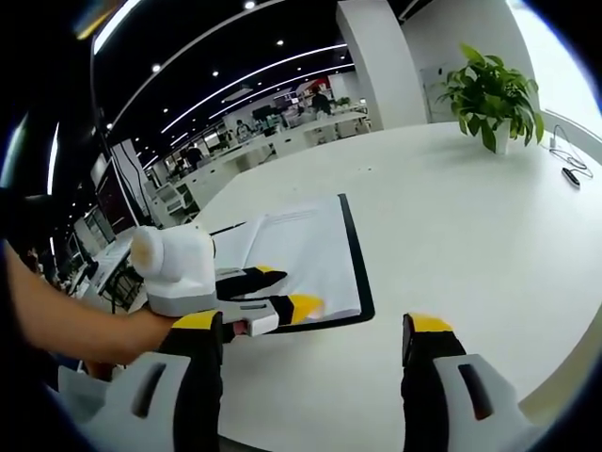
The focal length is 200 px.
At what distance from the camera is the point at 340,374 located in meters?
0.16

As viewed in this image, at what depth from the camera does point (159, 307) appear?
11.6 centimetres

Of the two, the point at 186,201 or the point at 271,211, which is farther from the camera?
the point at 186,201

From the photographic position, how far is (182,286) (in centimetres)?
12.4

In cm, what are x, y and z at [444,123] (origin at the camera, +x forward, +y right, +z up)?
(81.9, 77.5, 60.9)

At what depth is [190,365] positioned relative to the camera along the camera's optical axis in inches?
2.87

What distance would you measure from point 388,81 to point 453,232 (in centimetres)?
273.0

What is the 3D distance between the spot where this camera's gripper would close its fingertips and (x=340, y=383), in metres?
0.10

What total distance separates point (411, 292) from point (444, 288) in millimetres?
43

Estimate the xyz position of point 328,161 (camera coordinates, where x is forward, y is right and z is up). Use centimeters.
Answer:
(72.5, 7.6, 26.3)

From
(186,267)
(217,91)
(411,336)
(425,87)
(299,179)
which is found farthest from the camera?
(217,91)

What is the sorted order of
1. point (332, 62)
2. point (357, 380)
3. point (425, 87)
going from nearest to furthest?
point (357, 380)
point (425, 87)
point (332, 62)

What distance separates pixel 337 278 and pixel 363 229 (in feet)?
0.39

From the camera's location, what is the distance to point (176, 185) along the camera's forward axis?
8.760ft

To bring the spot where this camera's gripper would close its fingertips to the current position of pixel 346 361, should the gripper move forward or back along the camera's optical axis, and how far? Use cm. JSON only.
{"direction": "forward", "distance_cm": 4.4}

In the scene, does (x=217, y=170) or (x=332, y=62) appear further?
(x=332, y=62)

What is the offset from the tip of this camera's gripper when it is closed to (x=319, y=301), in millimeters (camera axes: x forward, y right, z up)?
(91, 8, -20)

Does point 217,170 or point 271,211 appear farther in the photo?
point 217,170

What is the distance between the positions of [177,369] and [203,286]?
7.6cm

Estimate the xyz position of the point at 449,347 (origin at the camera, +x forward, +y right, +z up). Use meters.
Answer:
(0.084, 0.087, -0.072)

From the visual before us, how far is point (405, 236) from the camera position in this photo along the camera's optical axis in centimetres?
28.1

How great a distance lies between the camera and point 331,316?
0.21 meters

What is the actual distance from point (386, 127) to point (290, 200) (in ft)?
8.18

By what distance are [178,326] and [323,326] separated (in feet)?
0.52

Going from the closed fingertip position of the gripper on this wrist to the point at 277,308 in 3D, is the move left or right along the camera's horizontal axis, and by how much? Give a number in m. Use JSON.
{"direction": "left", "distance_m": 0.034}

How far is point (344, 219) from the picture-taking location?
368 mm

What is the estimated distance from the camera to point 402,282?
8.79 inches
